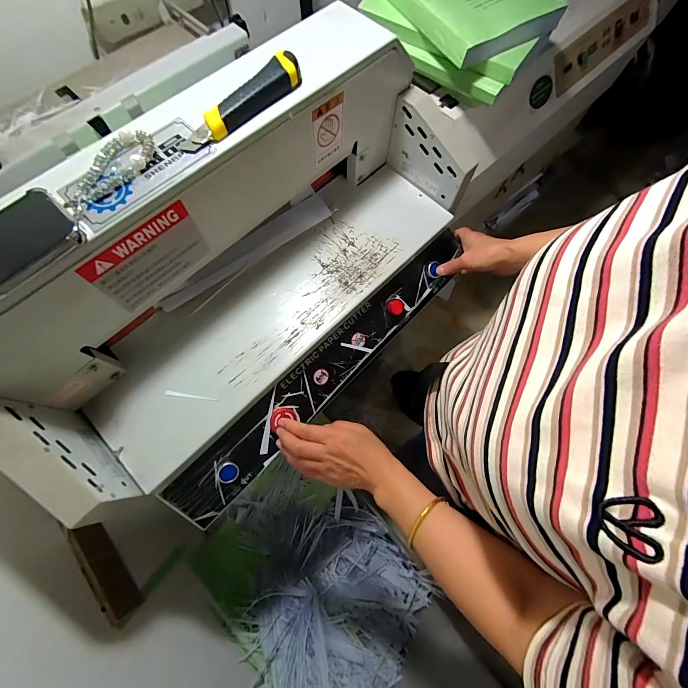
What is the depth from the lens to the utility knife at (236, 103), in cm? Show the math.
Edges: (185, 152), (296, 58)
Physical size parallel to the image plane ≈ 15.6 cm
Apparent size = √((296 - 185)² + (152 - 58)²) = 145 px
Focal length ≈ 330 px
Depth = focal length × physical size / apparent size = 330 × 15.6 / 145 = 35.5 cm
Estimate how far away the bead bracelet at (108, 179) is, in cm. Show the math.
Edges: (65, 208), (151, 135)
Physical size parallel to the image plane ≈ 10.7 cm
Apparent size = √((151 - 65)² + (208 - 135)²) = 113 px
Depth = focal length × physical size / apparent size = 330 × 10.7 / 113 = 31.2 cm
